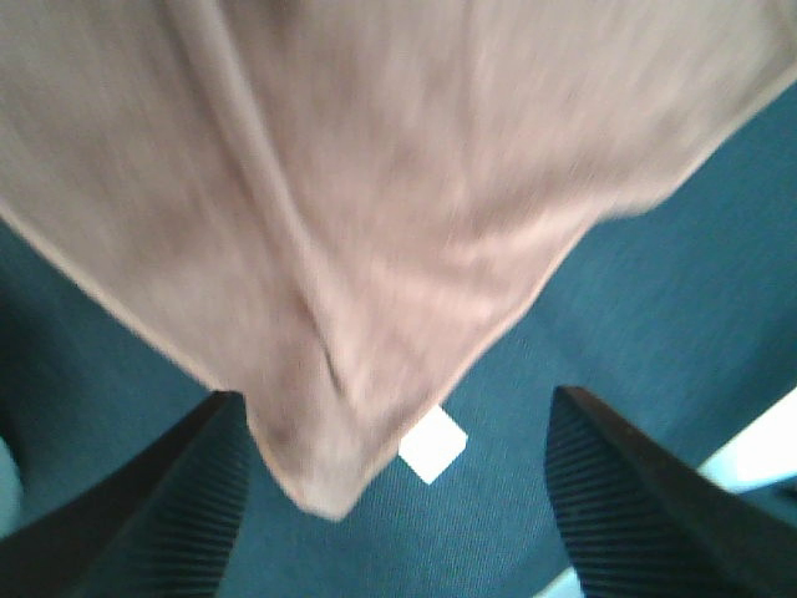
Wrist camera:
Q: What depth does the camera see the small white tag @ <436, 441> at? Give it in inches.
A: 12 in
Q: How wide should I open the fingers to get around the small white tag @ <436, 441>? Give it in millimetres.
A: 31 mm
